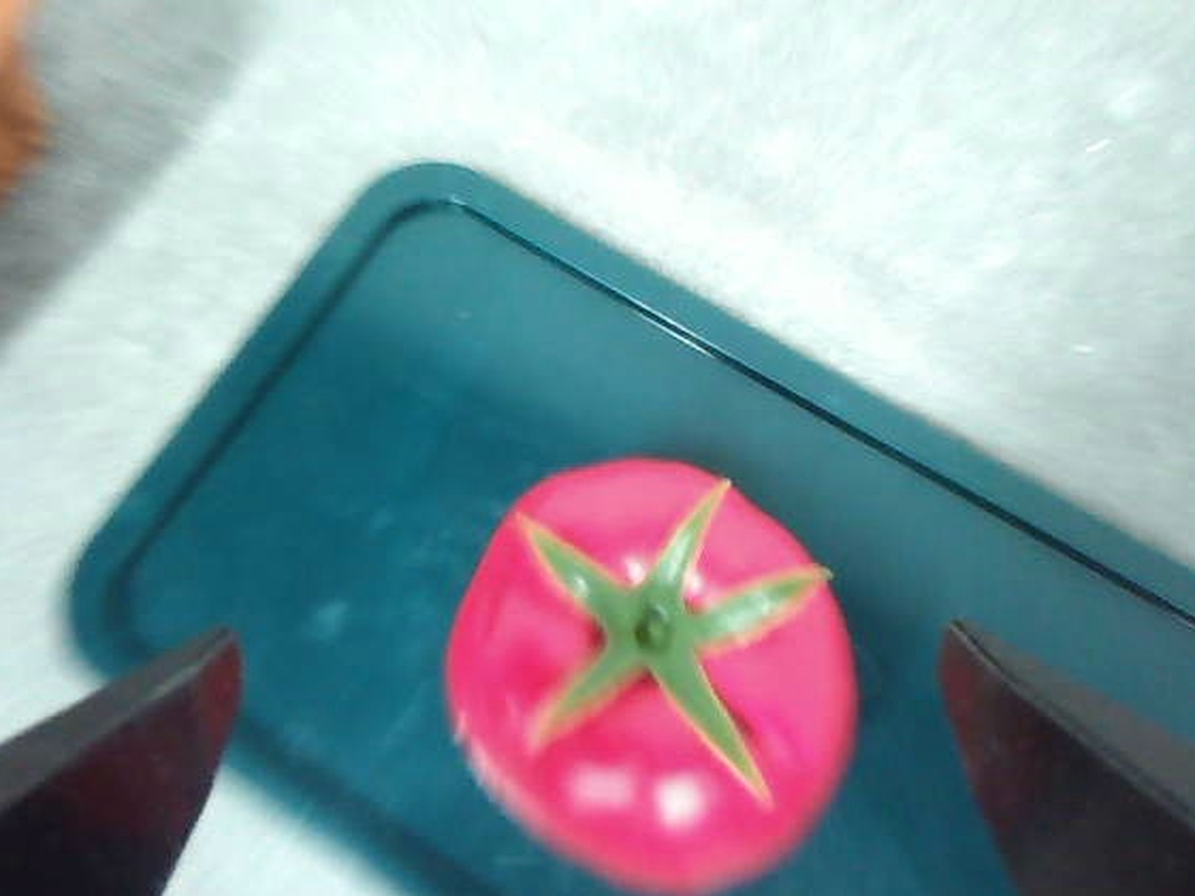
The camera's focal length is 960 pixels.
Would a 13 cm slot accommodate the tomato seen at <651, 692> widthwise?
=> Yes.
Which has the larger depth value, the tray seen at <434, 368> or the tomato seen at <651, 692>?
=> The tray.
